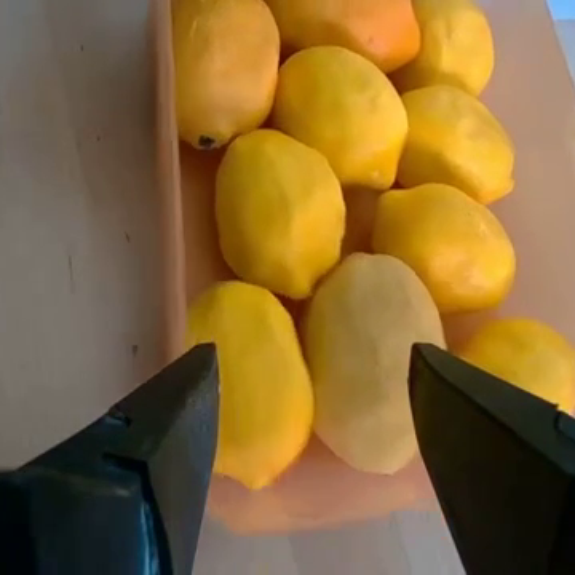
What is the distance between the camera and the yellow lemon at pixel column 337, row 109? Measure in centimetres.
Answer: 21.1 centimetres.
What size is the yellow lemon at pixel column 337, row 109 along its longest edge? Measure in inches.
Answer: 2.5 inches.
